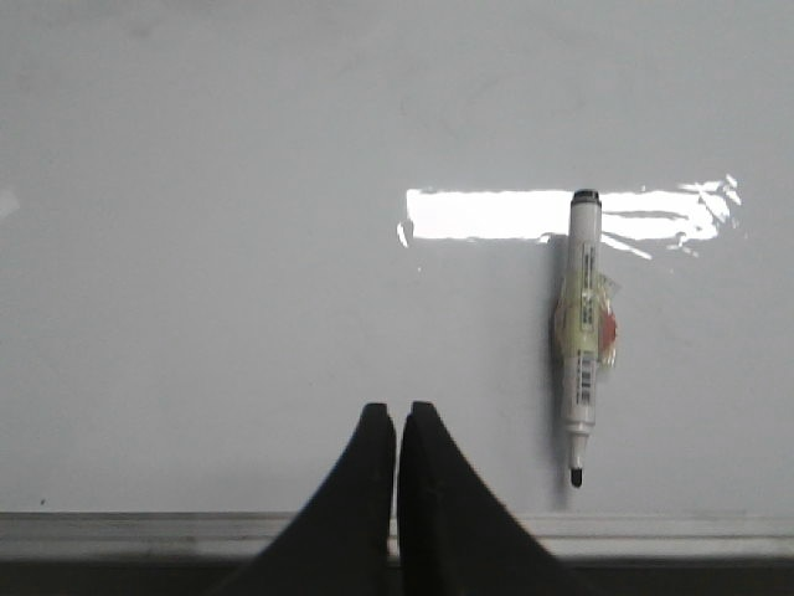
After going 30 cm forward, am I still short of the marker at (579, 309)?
no
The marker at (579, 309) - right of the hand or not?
yes
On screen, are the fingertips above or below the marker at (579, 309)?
below
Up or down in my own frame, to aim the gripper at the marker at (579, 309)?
down
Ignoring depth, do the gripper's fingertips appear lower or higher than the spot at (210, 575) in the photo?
higher
